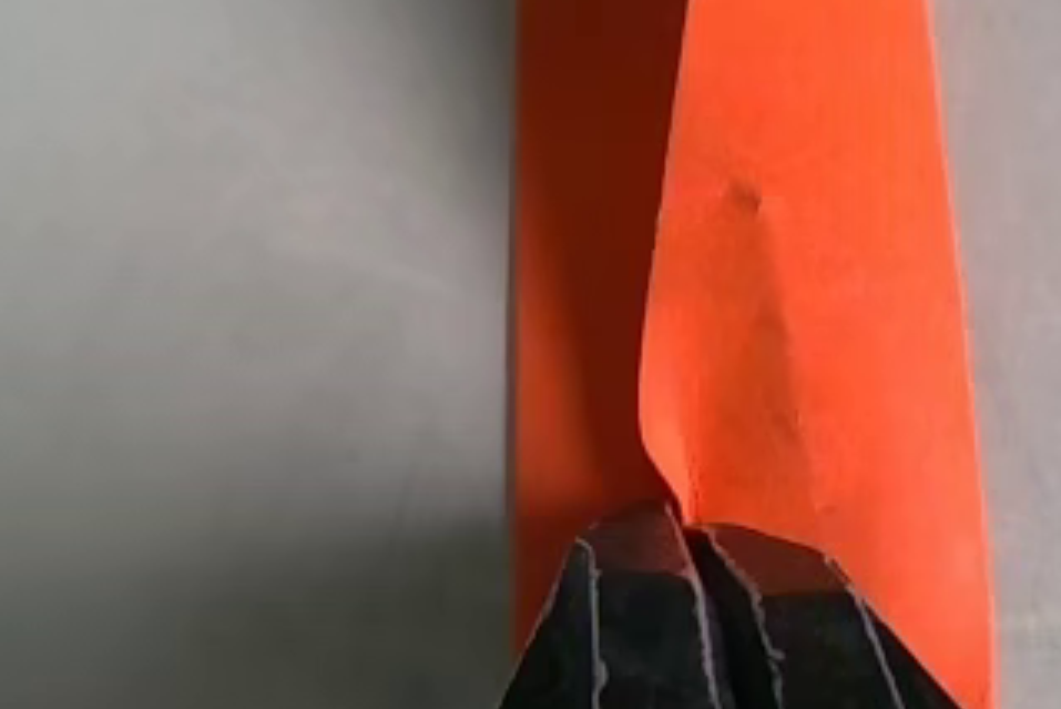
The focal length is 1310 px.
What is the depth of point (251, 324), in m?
0.125
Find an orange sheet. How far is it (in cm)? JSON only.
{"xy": [740, 301], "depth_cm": 10.9}
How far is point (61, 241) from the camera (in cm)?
12.9
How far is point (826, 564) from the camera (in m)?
0.085
